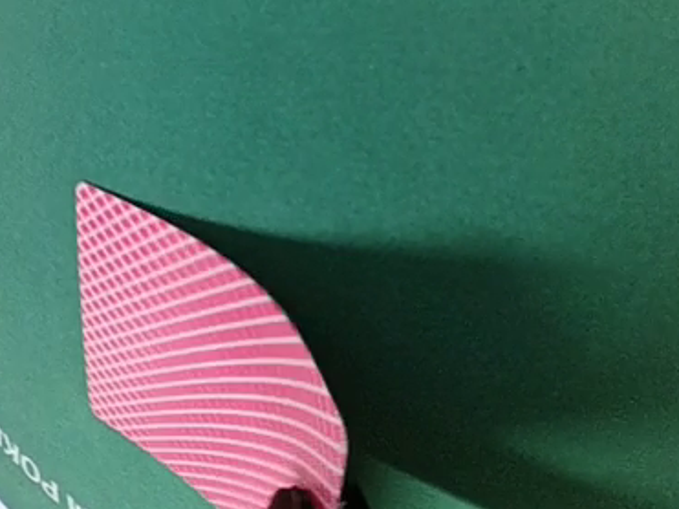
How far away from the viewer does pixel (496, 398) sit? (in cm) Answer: 9.2 centimeters
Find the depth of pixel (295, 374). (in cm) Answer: 10.2 centimeters
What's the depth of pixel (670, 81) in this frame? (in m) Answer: 0.066 meters
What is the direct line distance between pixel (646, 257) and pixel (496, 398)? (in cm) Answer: 3.1 centimeters
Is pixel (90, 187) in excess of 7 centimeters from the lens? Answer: Yes
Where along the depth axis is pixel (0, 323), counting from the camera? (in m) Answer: 0.162 meters
